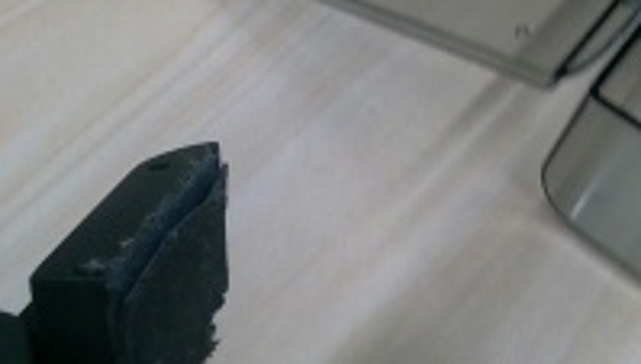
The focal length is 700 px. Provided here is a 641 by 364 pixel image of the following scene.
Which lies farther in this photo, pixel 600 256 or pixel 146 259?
pixel 600 256

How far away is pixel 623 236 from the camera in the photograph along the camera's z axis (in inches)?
6.62

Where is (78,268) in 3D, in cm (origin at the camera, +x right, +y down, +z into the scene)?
(-2.3, 0.8, 7.1)

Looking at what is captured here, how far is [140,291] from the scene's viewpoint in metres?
0.07

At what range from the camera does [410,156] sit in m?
0.18

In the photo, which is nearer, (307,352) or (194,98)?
(307,352)

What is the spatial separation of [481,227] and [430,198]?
14 millimetres

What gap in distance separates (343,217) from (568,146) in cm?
6.3

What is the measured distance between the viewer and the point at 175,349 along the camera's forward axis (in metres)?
0.08

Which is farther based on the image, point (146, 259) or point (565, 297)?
point (565, 297)

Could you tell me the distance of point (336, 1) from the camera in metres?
0.20

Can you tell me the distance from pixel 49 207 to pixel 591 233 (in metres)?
0.13

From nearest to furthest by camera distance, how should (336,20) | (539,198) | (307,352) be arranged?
(307,352)
(539,198)
(336,20)

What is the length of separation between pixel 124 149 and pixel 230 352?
0.185 ft

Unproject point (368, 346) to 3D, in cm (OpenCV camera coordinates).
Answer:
(1.1, 3.6, 15.4)

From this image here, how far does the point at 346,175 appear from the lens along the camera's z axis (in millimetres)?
173

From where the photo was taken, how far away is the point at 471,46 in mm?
196

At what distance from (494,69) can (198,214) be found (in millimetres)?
128

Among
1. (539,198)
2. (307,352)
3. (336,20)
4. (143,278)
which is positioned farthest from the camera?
(336,20)

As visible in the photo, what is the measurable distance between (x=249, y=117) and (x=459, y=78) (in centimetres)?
5.8

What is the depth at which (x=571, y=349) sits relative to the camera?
6.12 inches

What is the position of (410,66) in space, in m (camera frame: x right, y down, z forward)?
(0.025, -0.032, 0.191)

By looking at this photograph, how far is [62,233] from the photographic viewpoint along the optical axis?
0.534 feet
